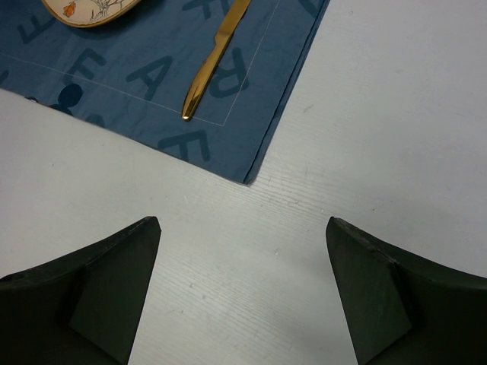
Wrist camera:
How far off are the gripper fingertips from the blue lettered placemat at (120, 75)? In centimetres, please. No need to be exact. Tell me briefly.
Answer: Roughly 30 centimetres.
Along the gripper's pointing direction, how far is the fingertip plane from the gold knife at (205, 72)? In centimetres, please. No need to be exact. Tell me briefly.
Answer: That'd be 23 centimetres.
Tell me whether the gold knife at (205, 72) is left or right of the end effector. Tell me briefly.
Answer: It's left for the gold knife at (205, 72).
